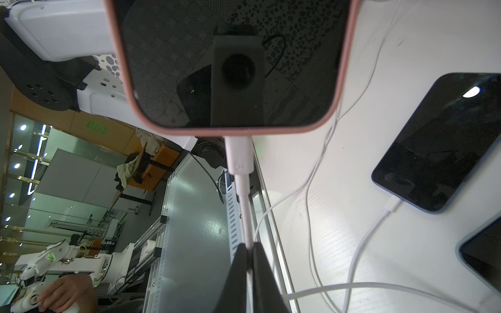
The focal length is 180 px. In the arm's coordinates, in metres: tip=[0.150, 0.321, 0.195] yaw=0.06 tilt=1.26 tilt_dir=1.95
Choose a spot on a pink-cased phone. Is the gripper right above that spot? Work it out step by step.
Pink-cased phone: pixel (171, 131)
Where the gripper would land: (364, 278)
Gap right in the picture: about 0.024 m (measured parallel to the ground, though from here the point appears left of the landing spot)
Gap up in the picture: about 0.026 m
Picture right, in the arm's axes = (cos(yaw), sin(yaw)) = (cos(0.06), sin(0.06)) = (0.998, 0.060)
Picture up, in the arm's axes = (-sin(yaw), cos(yaw)) = (-0.060, 0.998)
Move = gap right * picture right + gap up * picture up = 0.024 * (0.998, 0.060) + 0.026 * (-0.060, 0.998) = (0.022, 0.027) m
New position = tip + move = (0.150, 0.321) + (0.022, 0.027) = (0.172, 0.348) m
Length of the move = sqrt(0.022^2 + 0.027^2) = 0.035 m
Lined up (within 0.02 m)? 0.035 >= 0.02, so no
